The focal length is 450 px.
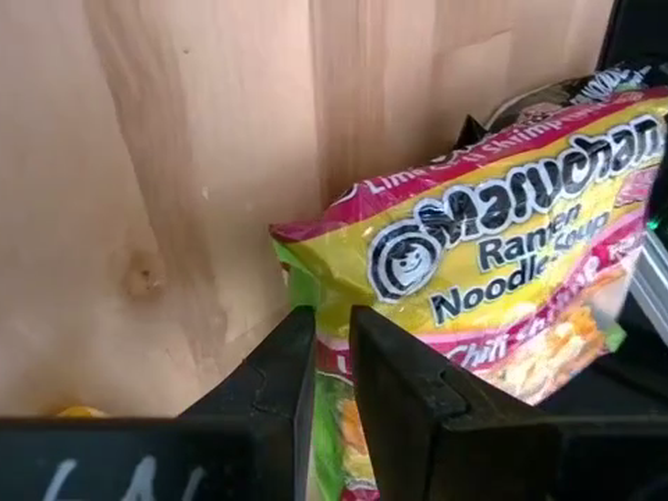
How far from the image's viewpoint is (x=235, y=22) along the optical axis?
0.273 feet

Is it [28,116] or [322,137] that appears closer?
[28,116]

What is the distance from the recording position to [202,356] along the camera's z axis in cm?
10.8

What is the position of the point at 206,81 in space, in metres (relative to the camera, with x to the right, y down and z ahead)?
(-0.024, -0.032, 0.083)

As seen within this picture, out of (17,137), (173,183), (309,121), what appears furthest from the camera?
(309,121)

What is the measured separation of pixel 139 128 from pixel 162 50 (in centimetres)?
1.4

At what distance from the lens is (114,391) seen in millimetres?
93

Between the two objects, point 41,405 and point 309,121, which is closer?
point 41,405

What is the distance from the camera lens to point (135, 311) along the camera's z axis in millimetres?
90

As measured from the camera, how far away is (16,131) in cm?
6.3

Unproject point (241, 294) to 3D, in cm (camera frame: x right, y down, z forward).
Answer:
(-2.3, 1.1, 11.0)

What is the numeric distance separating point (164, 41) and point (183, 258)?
4.2 centimetres

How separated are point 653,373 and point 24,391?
29.7 centimetres

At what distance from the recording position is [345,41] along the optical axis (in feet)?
0.34

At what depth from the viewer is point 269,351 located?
0.258ft

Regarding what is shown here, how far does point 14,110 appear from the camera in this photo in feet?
0.20

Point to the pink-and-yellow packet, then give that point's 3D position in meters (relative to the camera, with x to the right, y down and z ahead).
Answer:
[514,237], at (0.047, -0.003, 0.124)
